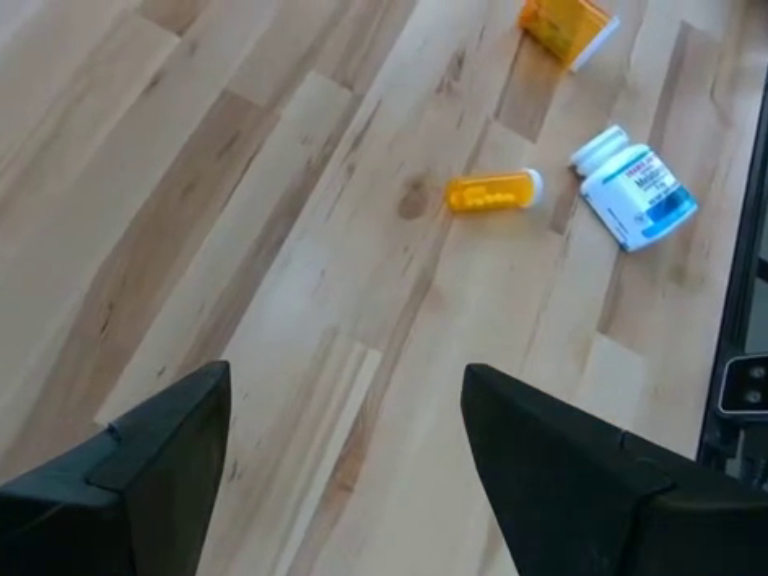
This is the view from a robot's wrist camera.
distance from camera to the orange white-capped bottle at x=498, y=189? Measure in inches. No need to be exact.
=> 14 in.
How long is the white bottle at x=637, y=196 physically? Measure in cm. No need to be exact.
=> Roughly 8 cm.
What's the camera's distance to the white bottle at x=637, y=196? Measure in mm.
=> Roughly 362 mm from the viewpoint.
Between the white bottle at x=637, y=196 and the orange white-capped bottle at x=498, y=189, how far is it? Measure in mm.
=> About 96 mm apart.
